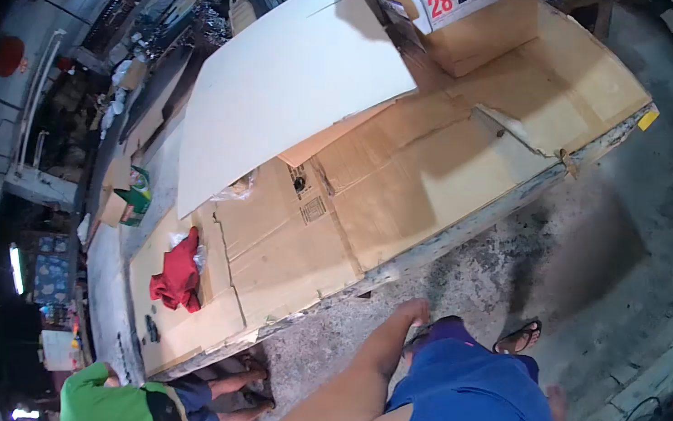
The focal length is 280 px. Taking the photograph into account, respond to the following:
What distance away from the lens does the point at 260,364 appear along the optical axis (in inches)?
61.29

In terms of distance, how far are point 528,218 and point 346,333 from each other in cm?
111.2

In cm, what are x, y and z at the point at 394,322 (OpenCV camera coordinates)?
(10.6, 21.1, 48.7)

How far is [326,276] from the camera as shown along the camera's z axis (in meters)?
0.67

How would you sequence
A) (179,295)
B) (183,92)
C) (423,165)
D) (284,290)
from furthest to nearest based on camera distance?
(183,92) → (179,295) → (284,290) → (423,165)

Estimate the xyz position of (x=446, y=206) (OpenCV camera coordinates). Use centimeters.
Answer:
(24.2, -1.2, 58.8)

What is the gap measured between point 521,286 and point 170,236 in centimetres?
157.0

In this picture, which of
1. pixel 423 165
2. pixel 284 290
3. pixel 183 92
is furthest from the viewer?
pixel 183 92

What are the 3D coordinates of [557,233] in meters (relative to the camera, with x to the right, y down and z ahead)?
(1.039, 0.084, 1.015)

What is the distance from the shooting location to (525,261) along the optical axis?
3.555 ft

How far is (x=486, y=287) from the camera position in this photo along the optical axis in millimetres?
1144

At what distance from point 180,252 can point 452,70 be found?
3.570ft

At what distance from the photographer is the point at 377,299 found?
137.1 centimetres

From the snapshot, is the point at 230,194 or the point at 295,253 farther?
the point at 230,194

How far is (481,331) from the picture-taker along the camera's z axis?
1.07 meters

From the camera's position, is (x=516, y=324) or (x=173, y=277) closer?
(x=173, y=277)

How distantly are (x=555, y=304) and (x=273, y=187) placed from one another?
4.197 feet

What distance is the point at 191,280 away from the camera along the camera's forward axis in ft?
2.79

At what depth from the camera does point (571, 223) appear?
0.96m

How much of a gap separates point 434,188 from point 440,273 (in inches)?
31.43

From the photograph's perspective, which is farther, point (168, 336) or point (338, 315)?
point (338, 315)

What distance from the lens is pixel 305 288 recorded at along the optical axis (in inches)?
27.40

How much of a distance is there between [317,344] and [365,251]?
104.4 cm
